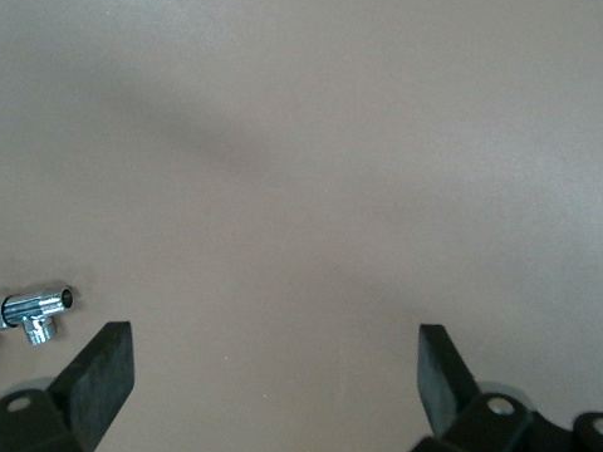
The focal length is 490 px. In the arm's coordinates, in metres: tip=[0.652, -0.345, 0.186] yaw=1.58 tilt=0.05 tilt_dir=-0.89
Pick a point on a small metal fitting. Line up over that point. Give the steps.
Small metal fitting: at (32, 312)
Spot straight below the gripper: (301, 222)
Gap right in the picture ≈ -0.200 m
Gap up in the picture ≈ -0.061 m
Picture right, in the arm's axes = (cos(yaw), sin(yaw)) = (cos(1.58), sin(1.58)) = (-0.009, 1.000)
Picture up, in the arm's axes = (-sin(yaw), cos(yaw)) = (-1.000, -0.009)
Move = gap right × picture right + gap up × picture up = -0.200 × (-0.009, 1.000) + (-0.061) × (-1.000, -0.009) = (0.063, -0.199) m
Goal = tip + move = (0.652, -0.345) + (0.063, -0.199) = (0.715, -0.544) m
Distance to move = √(0.063² + (-0.199)²) = 0.209 m
Lined up already (within 0.02 m)? 0.209 ≥ 0.02, so no
